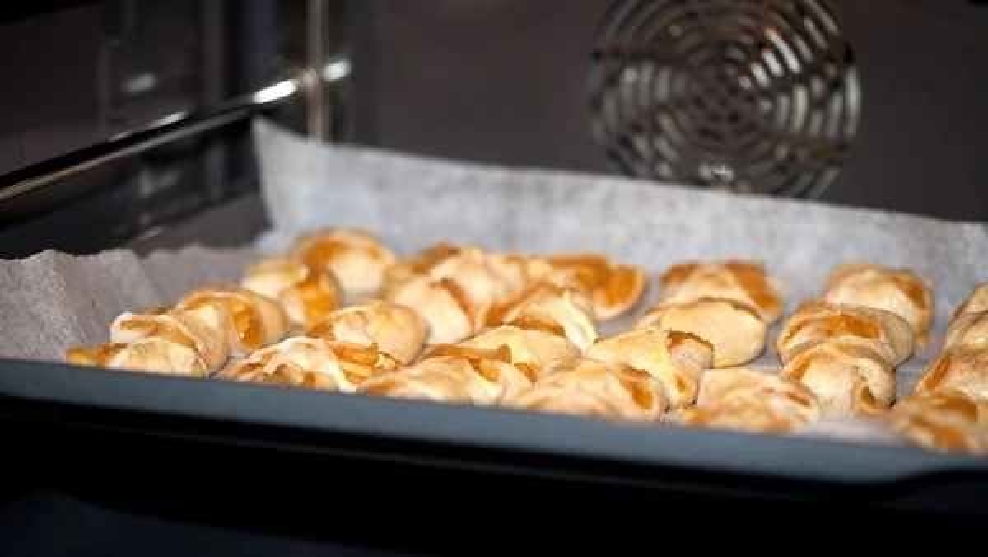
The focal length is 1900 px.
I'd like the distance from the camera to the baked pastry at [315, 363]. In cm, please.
70.8
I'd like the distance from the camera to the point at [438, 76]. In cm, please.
88.3
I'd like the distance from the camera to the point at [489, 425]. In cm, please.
58.8
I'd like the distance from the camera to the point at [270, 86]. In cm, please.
91.1
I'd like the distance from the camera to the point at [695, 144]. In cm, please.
85.1
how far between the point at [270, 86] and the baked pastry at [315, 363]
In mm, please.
242
